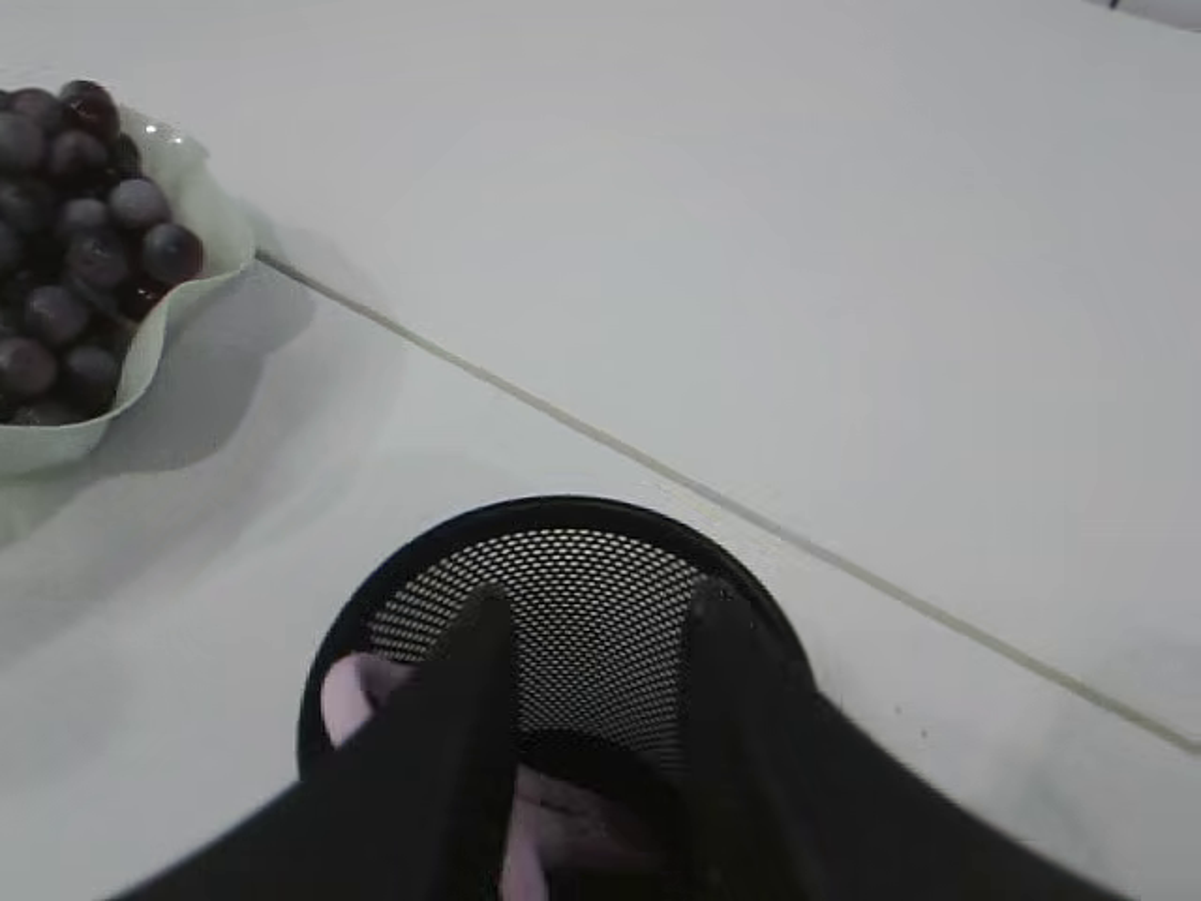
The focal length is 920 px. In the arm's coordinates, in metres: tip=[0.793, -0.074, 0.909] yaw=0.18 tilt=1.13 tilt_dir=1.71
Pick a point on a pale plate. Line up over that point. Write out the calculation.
Pale plate: pixel (228, 235)
Spot straight below the gripper: (540, 882)
Offset right in the picture ≈ -0.112 m
Offset up in the picture ≈ 0.195 m
Picture right, in the arm's axes = (cos(yaw), sin(yaw)) = (cos(0.18), sin(0.18)) = (0.984, 0.179)
Picture up, in the arm's axes = (-sin(yaw), cos(yaw)) = (-0.179, 0.984)
Move = offset right × picture right + offset up × picture up = -0.112 × (0.984, 0.179) + 0.195 × (-0.179, 0.984) = (-0.145, 0.172) m
Target = tip + move = (0.793, -0.074) + (-0.145, 0.172) = (0.648, 0.098) m
Distance to move = √((-0.145)² + 0.172²) = 0.225 m
Lined up to begin with (within 0.02 m)? 0.225 ≥ 0.02, so no
